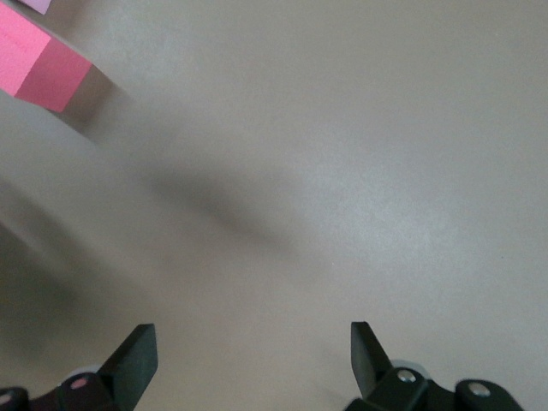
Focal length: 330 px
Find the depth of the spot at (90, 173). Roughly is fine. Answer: About 34 cm
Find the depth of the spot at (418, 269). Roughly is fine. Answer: About 33 cm
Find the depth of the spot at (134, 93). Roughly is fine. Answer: About 33 cm
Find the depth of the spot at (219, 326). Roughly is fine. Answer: About 34 cm
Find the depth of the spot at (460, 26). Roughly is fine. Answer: About 31 cm
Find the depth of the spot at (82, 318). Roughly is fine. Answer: About 35 cm
